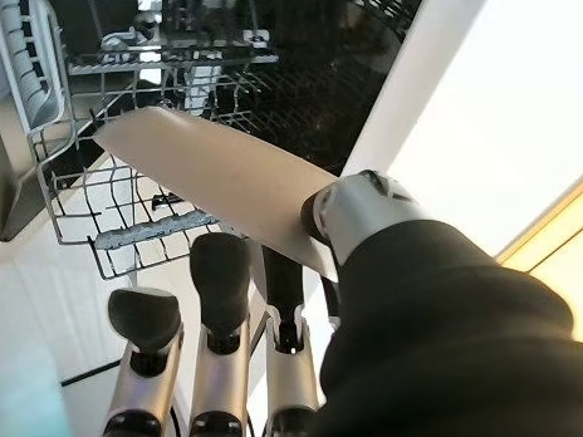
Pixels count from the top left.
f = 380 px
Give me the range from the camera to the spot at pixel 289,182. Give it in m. The spot at pixel 289,182 sits about 0.131 m away.
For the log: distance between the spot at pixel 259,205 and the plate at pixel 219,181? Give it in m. About 0.016 m.
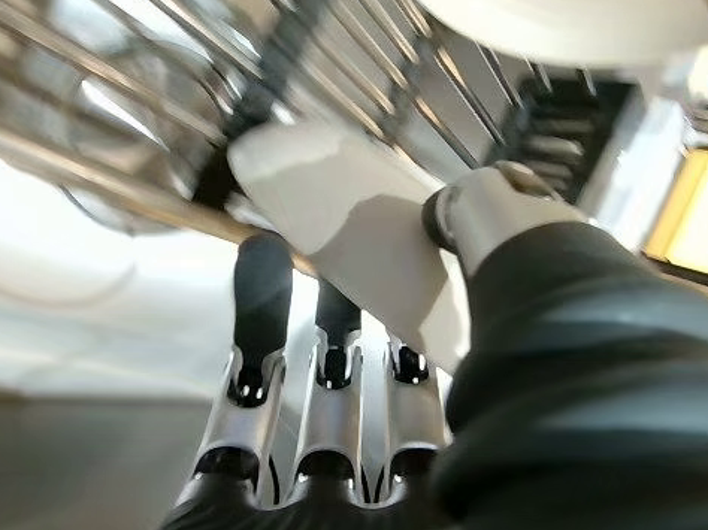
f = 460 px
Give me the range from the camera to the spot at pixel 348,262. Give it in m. The spot at pixel 348,262 sits about 0.117 m away.
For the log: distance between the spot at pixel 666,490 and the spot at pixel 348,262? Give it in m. About 0.083 m.
